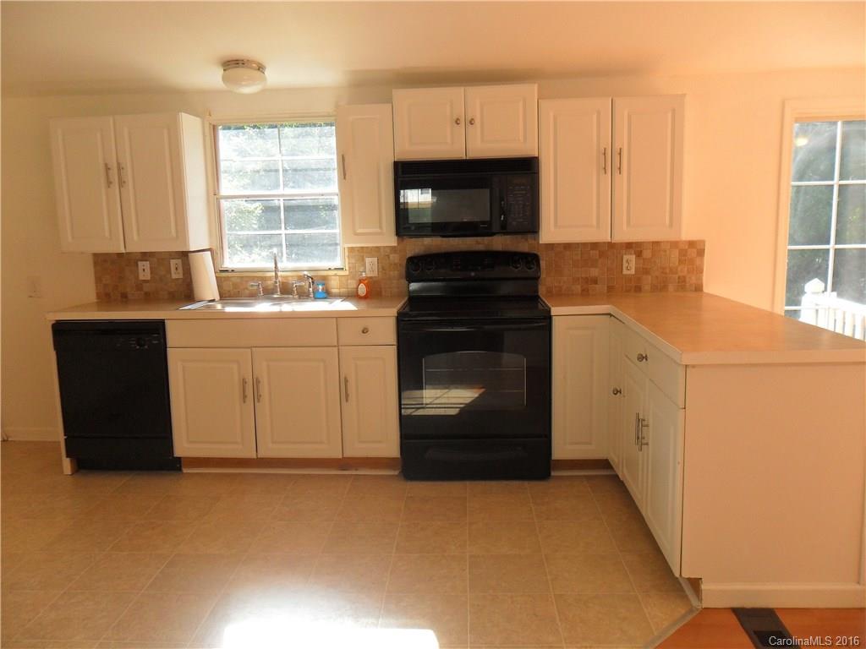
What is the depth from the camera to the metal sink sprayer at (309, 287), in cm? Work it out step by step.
Edge pixels: (307, 272), (312, 298)
True size across the line of sight ≈ 15.8 cm
Size in pixels = √((312 − 307)² + (298 − 272)²) = 26 px
Focal length ≈ 680 px
Distance = focal length × true size ÷ size in pixels = 680 × 15.8 ÷ 26 = 413.2 cm
